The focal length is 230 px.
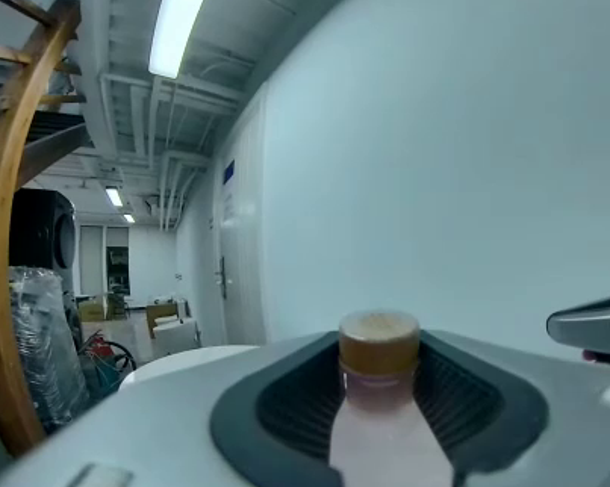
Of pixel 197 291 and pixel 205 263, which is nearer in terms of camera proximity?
pixel 205 263

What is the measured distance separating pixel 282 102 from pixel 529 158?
3.450ft

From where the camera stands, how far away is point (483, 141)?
317mm

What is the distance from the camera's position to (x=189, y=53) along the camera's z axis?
1.293 metres

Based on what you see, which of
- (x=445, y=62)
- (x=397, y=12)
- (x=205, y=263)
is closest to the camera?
(x=445, y=62)

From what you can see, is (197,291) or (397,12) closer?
(397,12)

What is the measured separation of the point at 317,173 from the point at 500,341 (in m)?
0.706

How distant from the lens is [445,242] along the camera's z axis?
15.89 inches

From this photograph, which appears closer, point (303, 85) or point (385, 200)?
point (385, 200)

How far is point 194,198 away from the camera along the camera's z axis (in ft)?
10.202

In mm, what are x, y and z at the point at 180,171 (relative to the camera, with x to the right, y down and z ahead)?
(-1583, -850, 2757)

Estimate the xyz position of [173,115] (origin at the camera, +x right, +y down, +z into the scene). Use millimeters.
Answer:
(-1207, -1059, 1792)

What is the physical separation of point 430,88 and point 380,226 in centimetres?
36.3

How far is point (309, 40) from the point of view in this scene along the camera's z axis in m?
0.831

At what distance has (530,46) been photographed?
196mm

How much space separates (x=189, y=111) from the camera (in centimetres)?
179.0

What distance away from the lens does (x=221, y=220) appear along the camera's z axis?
184.3 centimetres

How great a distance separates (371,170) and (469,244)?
0.319 m

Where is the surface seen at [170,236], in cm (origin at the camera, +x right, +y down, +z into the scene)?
(-240.6, -8.6, 401.9)

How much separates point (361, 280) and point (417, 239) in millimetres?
209

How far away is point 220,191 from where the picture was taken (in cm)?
189.2

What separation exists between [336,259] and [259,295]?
0.641 m

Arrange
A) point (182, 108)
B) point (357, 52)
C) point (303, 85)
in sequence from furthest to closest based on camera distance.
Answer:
point (182, 108) → point (303, 85) → point (357, 52)
